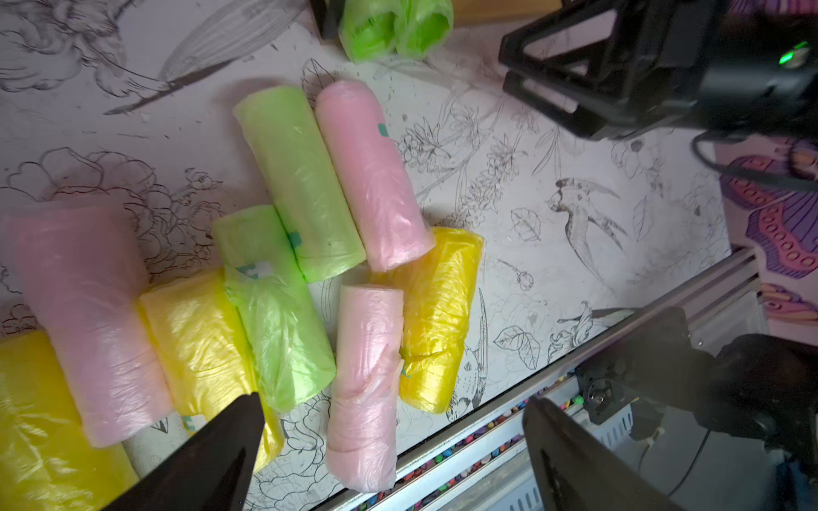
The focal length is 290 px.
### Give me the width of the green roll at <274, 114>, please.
1.9 inches

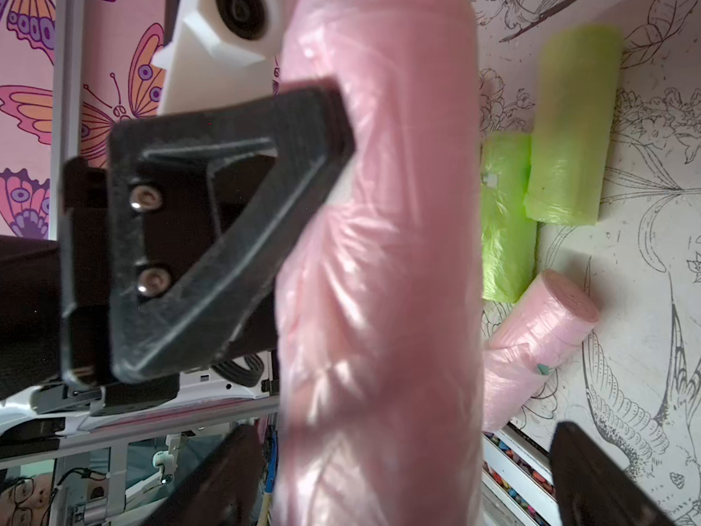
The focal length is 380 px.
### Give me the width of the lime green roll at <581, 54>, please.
2.1 inches

